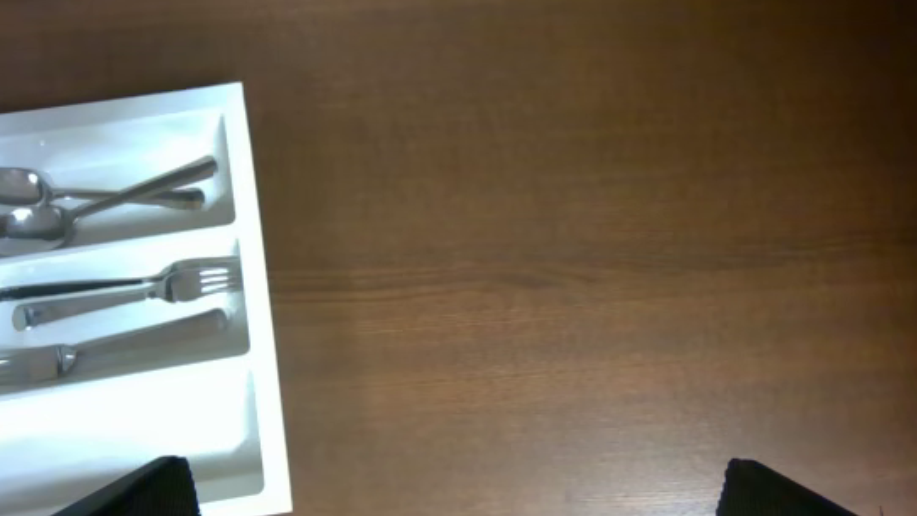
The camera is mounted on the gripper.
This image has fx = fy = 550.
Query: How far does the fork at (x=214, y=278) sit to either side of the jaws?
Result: Probably 20 cm to the left.
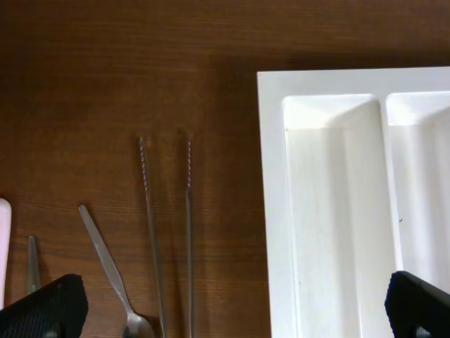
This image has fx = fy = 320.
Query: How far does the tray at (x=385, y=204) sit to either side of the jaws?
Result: Probably 11 cm to the right.
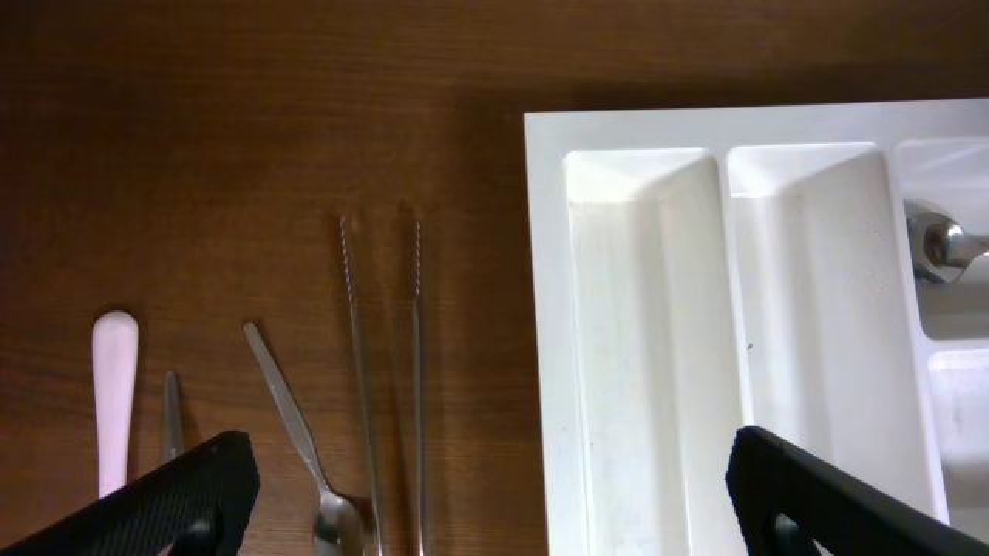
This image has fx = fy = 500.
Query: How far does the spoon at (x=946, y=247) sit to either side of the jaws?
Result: Probably 24 cm to the right.
